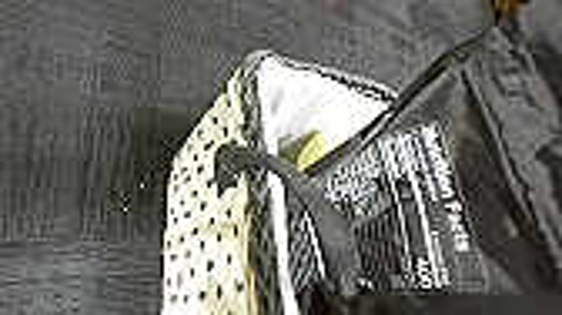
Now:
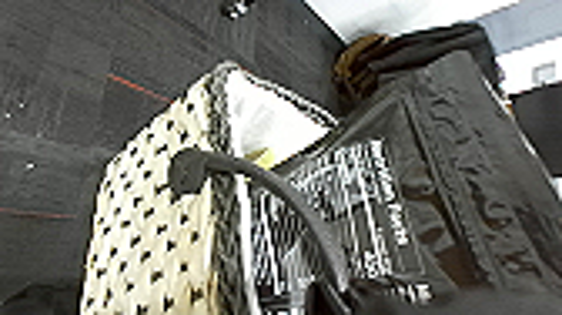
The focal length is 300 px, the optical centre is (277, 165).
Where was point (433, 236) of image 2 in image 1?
[501, 241]
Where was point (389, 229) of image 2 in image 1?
[447, 232]
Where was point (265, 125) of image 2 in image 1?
[312, 112]
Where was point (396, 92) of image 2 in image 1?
[454, 62]
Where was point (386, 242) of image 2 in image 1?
[442, 249]
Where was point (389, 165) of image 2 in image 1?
[447, 156]
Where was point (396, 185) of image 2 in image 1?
[455, 180]
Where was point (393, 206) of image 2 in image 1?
[451, 204]
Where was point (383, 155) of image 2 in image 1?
[438, 145]
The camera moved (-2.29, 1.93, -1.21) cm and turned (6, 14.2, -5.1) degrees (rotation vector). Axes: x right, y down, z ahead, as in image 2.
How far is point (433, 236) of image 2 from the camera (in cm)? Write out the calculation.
Match in image 1: (501, 241)
Lens distortion: small
Corrected for the turn = (501, 241) rotated by (-6, -14.2, 5.1) degrees = (399, 278)
Disparity in y = 278 - 236 = 42 px
Pixels from centre = 278 - 165 = 113 px
Depth = (focal length * move down - pixels from centre * move ahead) / disparity = (300 * 1.93 - 113 * (-1.21)) / 42 = (579 - (-136.73)) / 42 = 715.73 / 42 = 17.0 cm
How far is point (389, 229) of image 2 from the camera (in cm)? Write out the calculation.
Match in image 1: (447, 232)
Lens distortion: small
Corrected for the turn = (447, 232) rotated by (-6, -14.2, 5.1) degrees = (356, 268)
Disparity in y = 268 - 229 = 39 px
Pixels from centre = 268 - 165 = 103 px
Depth = (focal length * move down - pixels from centre * move ahead) / disparity = (300 * 1.93 - 103 * (-1.21)) / 39 = (579 - (-124.63)) / 39 = 703.63 / 39 = 18.0 cm
